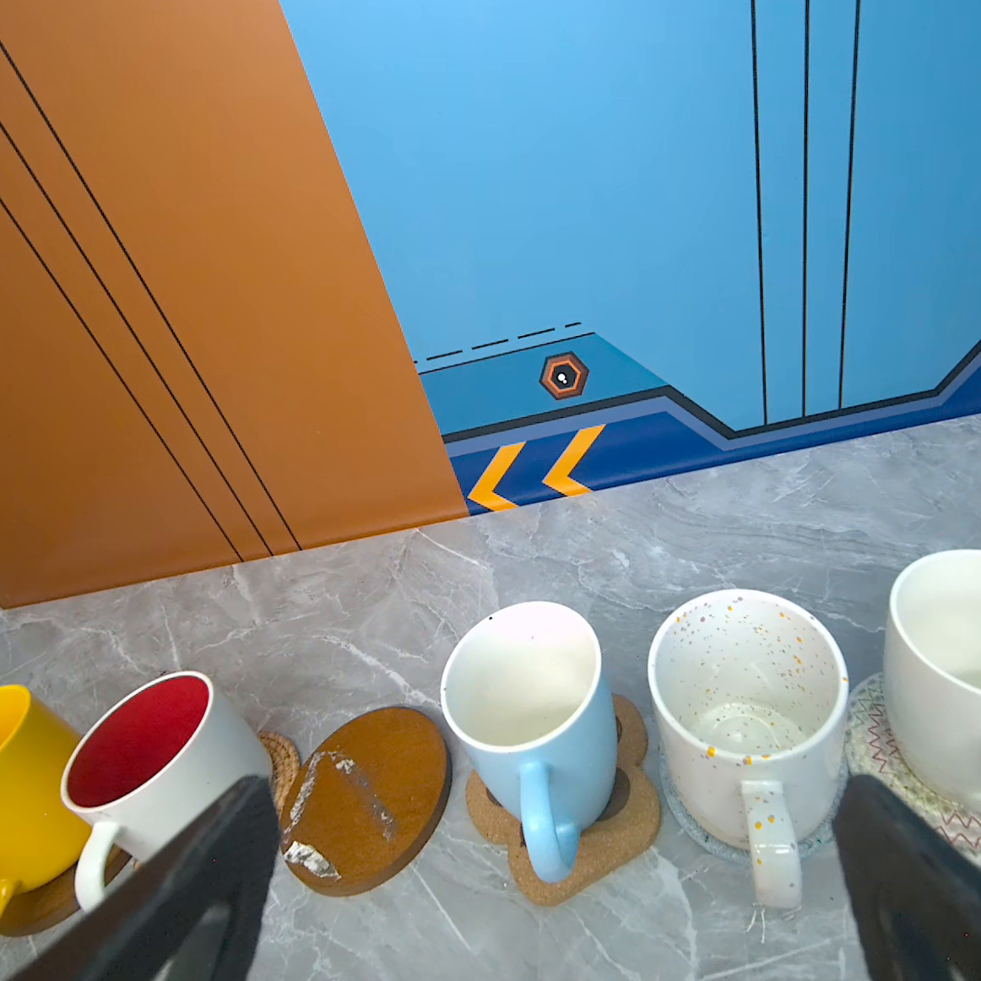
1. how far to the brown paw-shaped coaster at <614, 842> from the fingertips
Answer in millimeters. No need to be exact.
approx. 259 mm
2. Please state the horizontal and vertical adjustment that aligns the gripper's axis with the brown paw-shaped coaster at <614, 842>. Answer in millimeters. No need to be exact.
30 mm right / 220 mm down
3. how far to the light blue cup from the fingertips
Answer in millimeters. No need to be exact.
approx. 251 mm
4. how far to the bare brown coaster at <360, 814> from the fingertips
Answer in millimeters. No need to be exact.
approx. 321 mm
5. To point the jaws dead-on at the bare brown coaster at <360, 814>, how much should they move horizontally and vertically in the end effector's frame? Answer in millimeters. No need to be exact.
123 mm left / 245 mm down
